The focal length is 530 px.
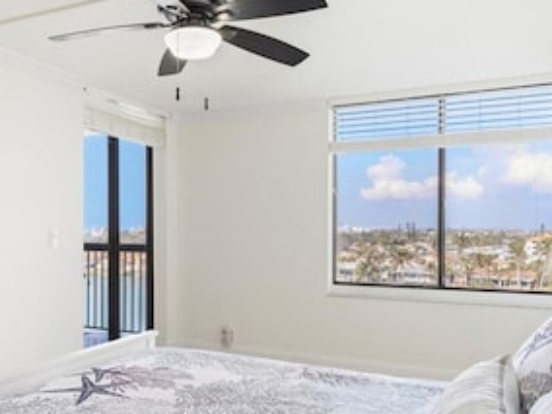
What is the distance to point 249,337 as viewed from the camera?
479 centimetres

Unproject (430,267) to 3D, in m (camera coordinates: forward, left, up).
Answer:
(4.45, -1.22, -0.50)

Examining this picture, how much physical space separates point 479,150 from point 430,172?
1.25 ft

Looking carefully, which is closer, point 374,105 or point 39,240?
point 39,240

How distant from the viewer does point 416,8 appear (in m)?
2.91

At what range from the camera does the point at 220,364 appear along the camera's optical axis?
2269 millimetres

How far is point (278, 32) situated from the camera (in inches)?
122

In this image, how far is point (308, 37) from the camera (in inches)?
128

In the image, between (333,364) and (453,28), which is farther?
(333,364)

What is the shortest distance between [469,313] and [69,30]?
134 inches

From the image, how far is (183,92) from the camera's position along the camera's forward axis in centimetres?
437

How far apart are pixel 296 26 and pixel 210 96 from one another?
5.21 ft

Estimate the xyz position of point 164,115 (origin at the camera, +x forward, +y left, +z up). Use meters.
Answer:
(4.98, 1.07, 0.85)

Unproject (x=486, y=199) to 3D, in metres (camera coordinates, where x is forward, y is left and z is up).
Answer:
(4.30, -1.59, 0.05)

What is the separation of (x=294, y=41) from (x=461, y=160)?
182 centimetres

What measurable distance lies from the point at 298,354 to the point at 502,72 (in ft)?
8.85

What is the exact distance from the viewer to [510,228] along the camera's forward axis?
4228 mm

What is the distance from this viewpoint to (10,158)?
133 inches

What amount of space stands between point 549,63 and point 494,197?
3.28 feet

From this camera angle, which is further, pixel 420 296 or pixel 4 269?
pixel 420 296

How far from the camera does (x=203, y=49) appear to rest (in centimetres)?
242
